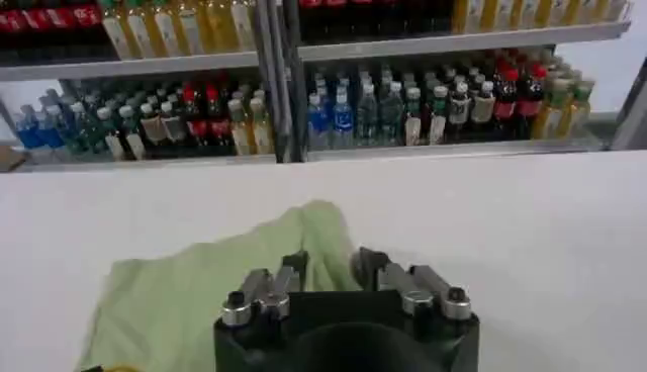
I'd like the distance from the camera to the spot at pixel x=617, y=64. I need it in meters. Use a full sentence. Relative to the camera, the spot at pixel x=617, y=64 sits at a depth of 1.314m.
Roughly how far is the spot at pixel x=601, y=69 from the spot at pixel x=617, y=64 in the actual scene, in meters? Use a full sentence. The distance separating the spot at pixel x=601, y=69 and the spot at pixel x=617, y=64 is roughly 0.062m.
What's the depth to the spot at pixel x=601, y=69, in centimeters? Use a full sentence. From the lens, the spot at pixel x=601, y=69 is about 131.9cm away.
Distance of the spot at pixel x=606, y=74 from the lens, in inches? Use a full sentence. Along the camera's viewing axis, the spot at pixel x=606, y=74 is 51.9in out.
